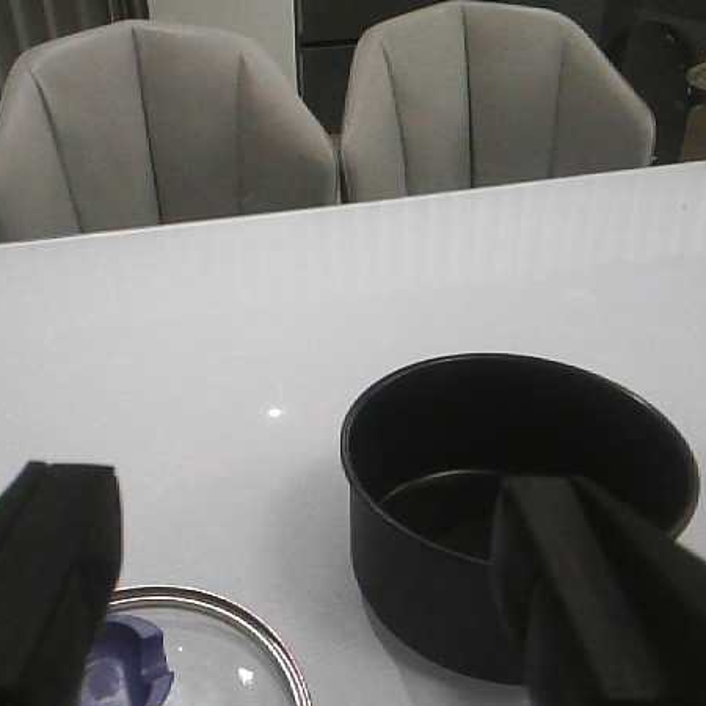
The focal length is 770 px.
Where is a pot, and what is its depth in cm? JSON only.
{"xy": [433, 582], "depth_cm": 34.2}
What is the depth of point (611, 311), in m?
0.676
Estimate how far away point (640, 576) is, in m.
0.084
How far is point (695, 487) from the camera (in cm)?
35.0
